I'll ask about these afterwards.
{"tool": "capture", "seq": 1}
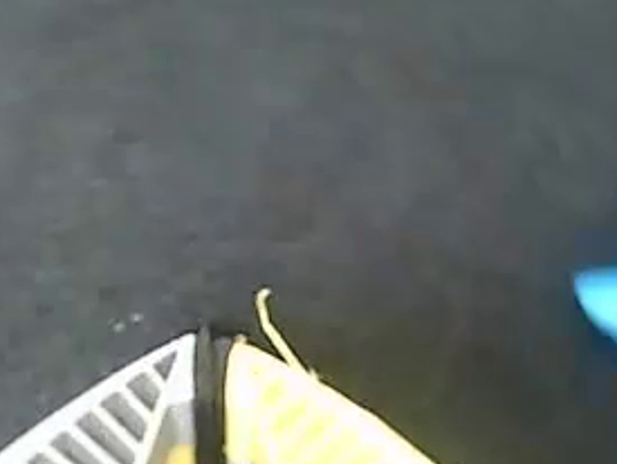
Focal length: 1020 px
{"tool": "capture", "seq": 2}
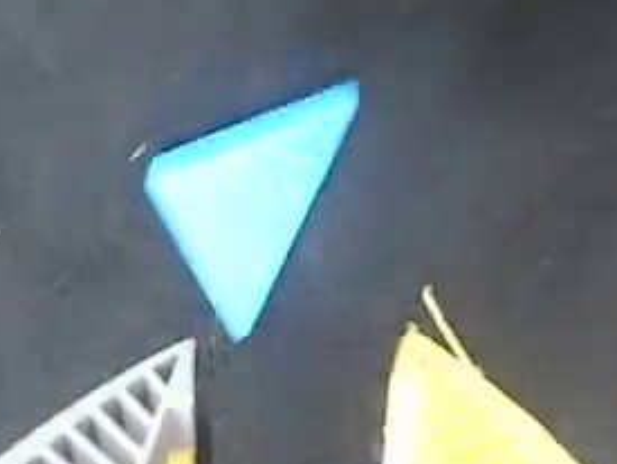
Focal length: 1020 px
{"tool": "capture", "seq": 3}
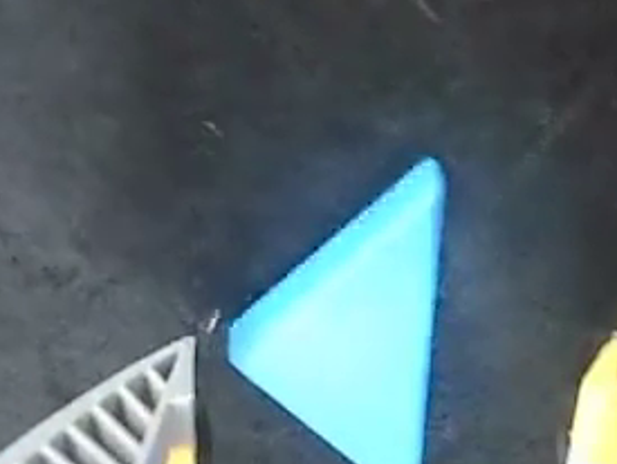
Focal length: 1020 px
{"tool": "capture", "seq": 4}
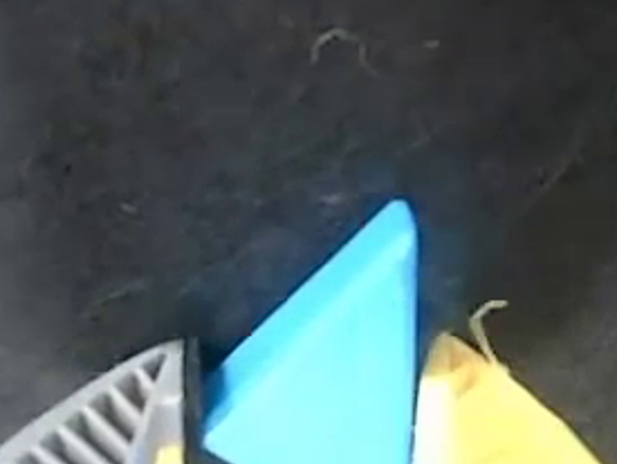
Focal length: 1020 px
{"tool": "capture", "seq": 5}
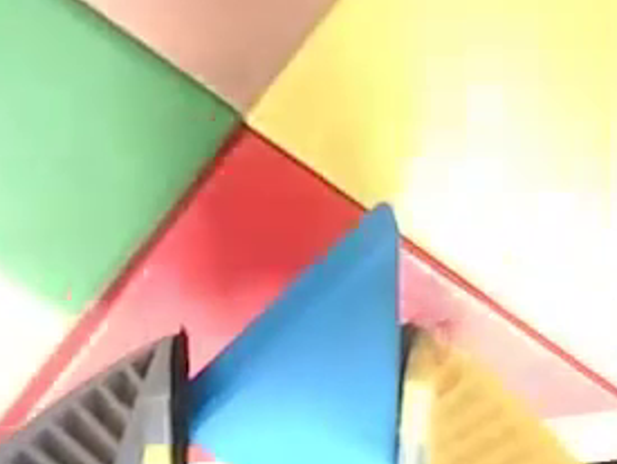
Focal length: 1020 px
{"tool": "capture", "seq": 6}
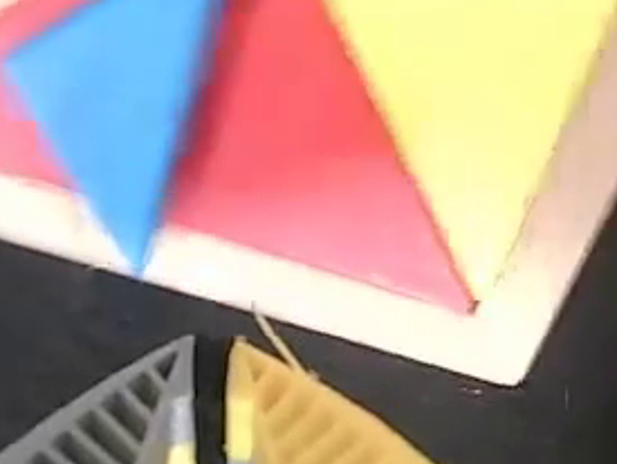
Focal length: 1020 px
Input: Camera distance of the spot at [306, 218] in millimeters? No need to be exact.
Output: 144
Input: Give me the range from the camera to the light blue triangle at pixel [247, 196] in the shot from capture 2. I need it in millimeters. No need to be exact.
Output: 155
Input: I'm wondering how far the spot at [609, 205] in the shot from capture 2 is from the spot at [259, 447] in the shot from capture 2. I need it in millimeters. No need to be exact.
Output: 78
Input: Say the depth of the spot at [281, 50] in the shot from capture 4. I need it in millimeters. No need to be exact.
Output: 108
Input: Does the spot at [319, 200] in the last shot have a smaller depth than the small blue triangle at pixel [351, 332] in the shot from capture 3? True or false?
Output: false
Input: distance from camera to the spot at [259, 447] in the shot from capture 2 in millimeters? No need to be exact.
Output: 193
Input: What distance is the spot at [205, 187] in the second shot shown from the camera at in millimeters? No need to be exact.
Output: 152
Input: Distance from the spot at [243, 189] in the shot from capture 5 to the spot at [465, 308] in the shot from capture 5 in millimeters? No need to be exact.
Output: 35
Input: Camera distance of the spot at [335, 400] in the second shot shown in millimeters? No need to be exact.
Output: 187
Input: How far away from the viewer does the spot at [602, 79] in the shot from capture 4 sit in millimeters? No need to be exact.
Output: 116
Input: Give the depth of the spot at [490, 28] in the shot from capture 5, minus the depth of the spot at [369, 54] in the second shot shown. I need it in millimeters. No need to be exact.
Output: -24
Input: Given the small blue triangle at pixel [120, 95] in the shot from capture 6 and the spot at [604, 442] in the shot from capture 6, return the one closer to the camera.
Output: small blue triangle at pixel [120, 95] in the shot from capture 6
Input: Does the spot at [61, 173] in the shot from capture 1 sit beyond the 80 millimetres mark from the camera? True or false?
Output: true
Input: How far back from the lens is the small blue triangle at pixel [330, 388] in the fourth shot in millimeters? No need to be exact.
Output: 126
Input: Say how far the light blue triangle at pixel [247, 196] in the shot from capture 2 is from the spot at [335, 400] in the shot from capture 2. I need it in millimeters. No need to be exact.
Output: 50
